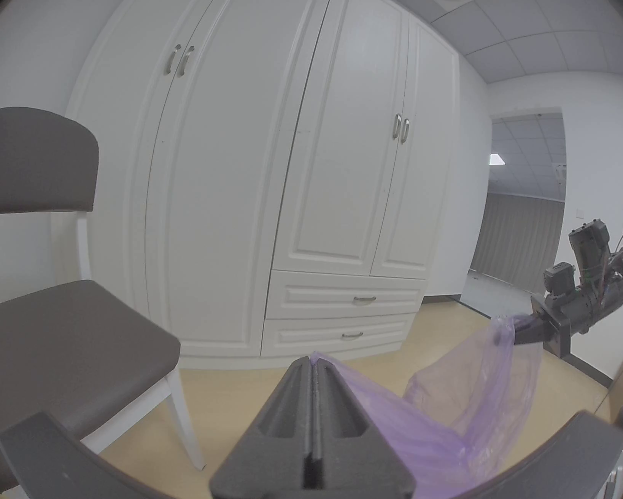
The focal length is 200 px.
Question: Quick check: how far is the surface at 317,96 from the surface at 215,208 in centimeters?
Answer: 47.7 centimeters

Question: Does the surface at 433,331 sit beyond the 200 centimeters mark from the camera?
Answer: no

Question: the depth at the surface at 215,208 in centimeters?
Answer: 53.2 centimeters

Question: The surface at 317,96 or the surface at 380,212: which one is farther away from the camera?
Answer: the surface at 380,212

